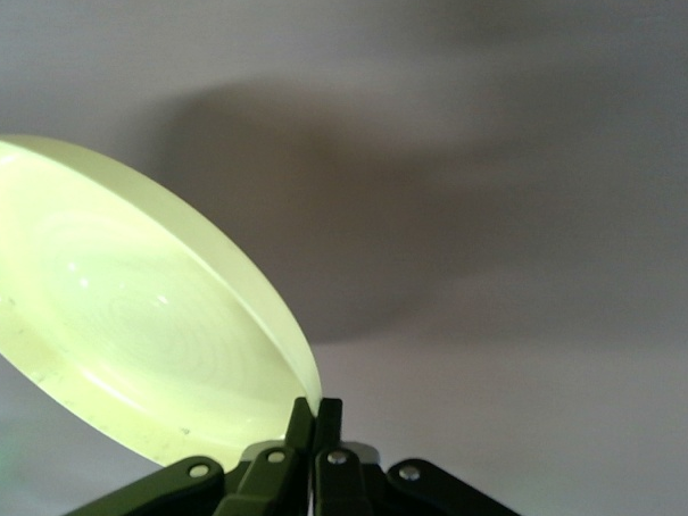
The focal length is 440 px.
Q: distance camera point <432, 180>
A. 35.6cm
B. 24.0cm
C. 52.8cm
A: B. 24.0cm
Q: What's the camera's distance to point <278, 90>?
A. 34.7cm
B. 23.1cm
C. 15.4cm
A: B. 23.1cm
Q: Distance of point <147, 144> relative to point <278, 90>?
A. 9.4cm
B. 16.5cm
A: A. 9.4cm
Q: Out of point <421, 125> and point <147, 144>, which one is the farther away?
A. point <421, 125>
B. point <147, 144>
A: B. point <147, 144>
